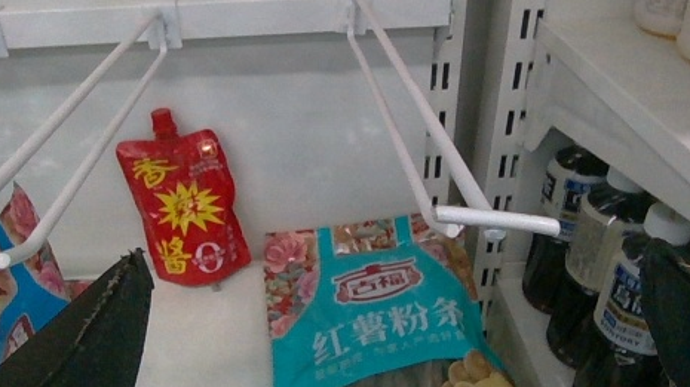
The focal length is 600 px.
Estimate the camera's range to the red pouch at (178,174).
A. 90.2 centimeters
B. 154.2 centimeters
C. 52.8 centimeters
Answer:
C
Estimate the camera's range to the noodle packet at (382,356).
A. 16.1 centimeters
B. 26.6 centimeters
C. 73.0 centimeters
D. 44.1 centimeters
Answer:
D
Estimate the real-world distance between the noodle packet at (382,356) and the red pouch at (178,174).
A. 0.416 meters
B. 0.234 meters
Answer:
B
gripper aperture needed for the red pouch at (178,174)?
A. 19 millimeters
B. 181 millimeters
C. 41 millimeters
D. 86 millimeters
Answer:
D
